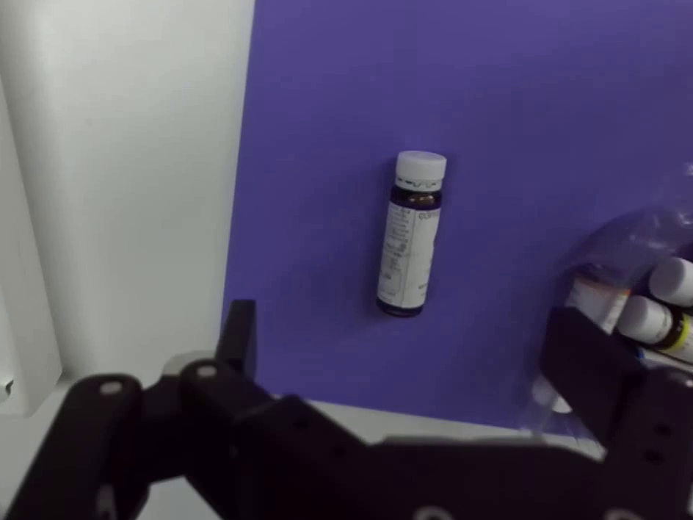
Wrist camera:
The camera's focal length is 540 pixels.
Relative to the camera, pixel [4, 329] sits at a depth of 252 mm.
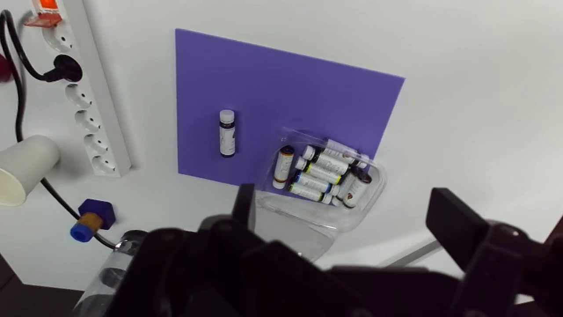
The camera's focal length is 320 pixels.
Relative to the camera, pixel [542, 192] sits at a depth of 543 mm.
